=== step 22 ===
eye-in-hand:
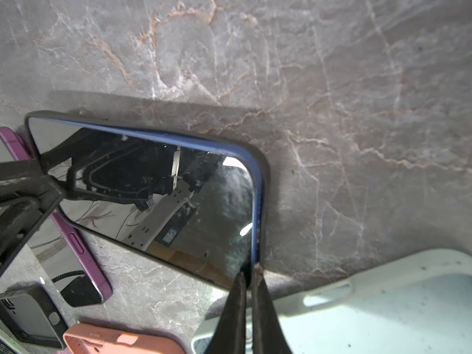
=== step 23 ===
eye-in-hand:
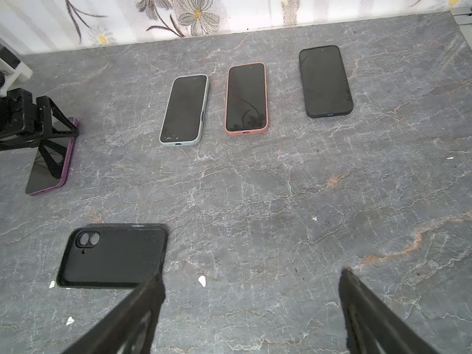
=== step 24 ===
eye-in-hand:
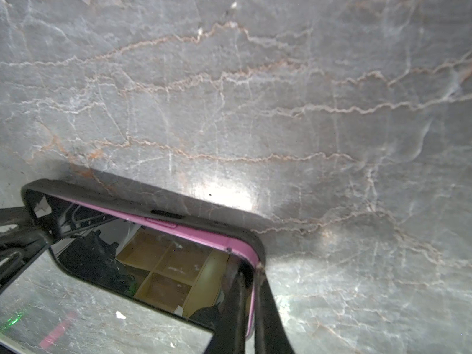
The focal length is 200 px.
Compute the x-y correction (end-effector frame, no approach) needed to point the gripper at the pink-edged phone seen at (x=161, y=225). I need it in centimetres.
The move is 4.3 cm to the left and 1.9 cm up.
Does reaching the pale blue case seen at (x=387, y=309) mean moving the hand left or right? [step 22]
Right, no doubt.
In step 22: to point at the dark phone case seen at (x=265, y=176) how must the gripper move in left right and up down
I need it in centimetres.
The move is 0.8 cm to the right and 4.7 cm up.
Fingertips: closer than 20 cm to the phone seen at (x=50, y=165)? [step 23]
No.
